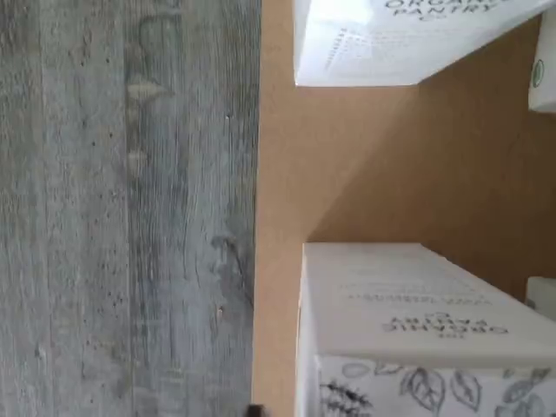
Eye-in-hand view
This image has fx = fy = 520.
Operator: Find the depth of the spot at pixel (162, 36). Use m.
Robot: roughly 0.349 m
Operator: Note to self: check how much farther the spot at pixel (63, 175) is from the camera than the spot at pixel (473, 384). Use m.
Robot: roughly 0.250 m
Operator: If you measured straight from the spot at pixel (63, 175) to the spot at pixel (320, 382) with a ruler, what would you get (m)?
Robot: roughly 0.299 m
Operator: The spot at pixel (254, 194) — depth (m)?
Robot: roughly 0.362 m
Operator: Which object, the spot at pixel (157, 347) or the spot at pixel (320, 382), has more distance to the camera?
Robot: the spot at pixel (157, 347)
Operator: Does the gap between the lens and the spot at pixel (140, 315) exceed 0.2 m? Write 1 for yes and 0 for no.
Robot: 1
